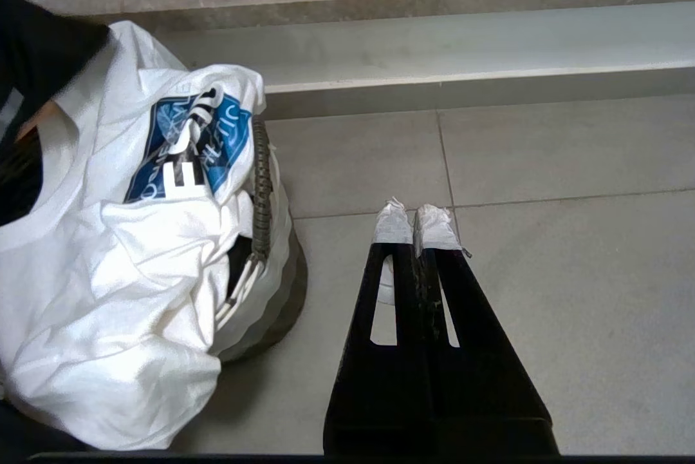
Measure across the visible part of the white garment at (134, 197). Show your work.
True size ≈ 35.5 cm
Edge pixels: (46, 422), (185, 69)
Size in pixels = √((185 − 46)² + (422 − 69)²) = 379 px
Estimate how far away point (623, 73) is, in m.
0.825
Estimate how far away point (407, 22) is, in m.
0.715
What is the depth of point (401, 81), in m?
0.810
